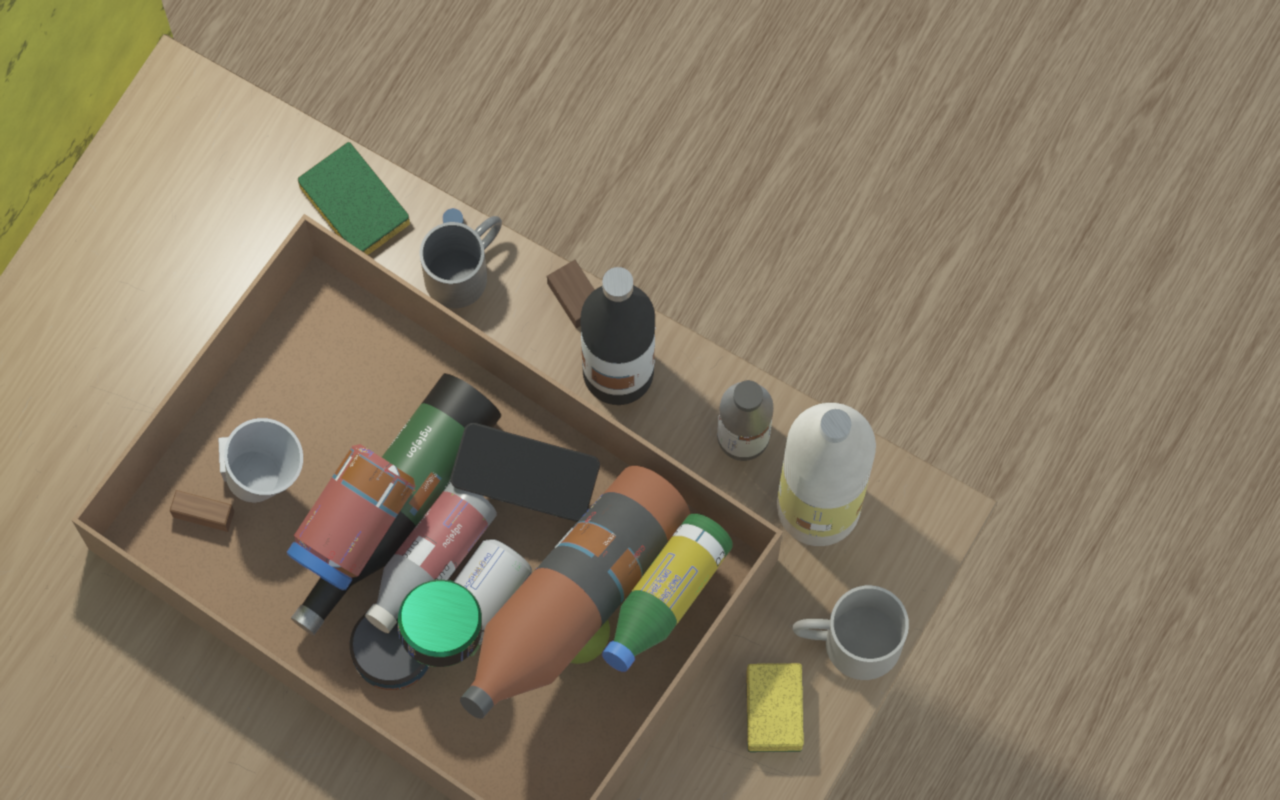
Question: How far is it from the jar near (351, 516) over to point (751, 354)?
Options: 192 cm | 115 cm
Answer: 115 cm

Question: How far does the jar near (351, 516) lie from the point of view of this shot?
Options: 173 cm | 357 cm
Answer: 357 cm

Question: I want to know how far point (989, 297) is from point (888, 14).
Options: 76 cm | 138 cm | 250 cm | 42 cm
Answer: 42 cm

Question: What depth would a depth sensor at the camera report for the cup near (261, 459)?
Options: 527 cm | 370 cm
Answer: 370 cm

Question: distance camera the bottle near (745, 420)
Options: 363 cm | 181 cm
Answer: 363 cm

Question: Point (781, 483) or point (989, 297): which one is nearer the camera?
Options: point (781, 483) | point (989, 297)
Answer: point (781, 483)

